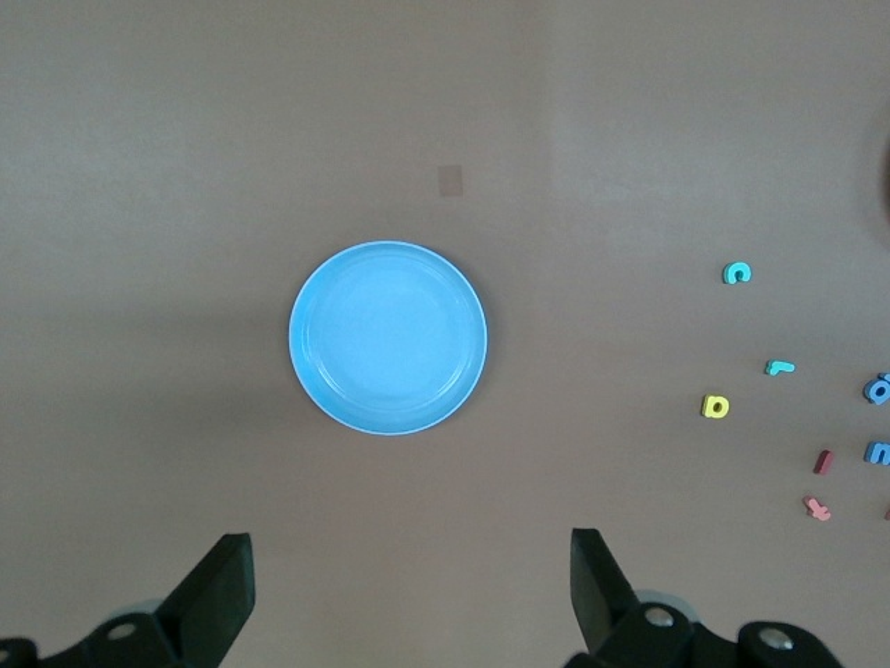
The lateral move that lines the hand up with the blue plate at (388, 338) is 2 in left.
Along the gripper's pointing direction, the blue plate lies ahead of the fingertips by 16 in.
